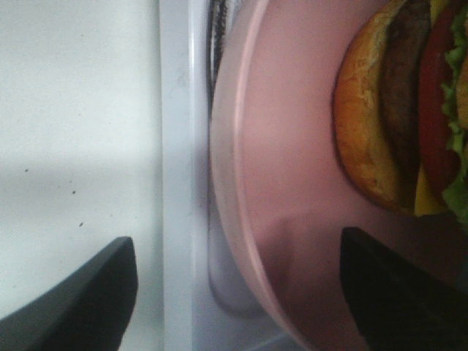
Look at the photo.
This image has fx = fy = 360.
<question>Ignoring left-right and up-down, how far ahead of the fingers along the gripper's pointing direction is the burger at pixel (400, 95)? Answer in inches. Answer in JSON.</question>
<answer>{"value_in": 1.6}</answer>
<question>What horizontal-and-vertical displacement aligns the gripper with the burger at pixel (400, 95)? Answer in inches. Answer in JSON. Use signs: + is right and down.</question>
<answer>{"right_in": 2.6, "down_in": -1.8}</answer>
<question>Forward gap along the gripper's axis between gripper tips and the pink plate at pixel (287, 199)? Answer in inches. Answer in JSON.</question>
<answer>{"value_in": 1.8}</answer>
<question>right shift needed to reach the pink plate at pixel (287, 199)? Answer in JSON.</question>
<answer>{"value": true}</answer>
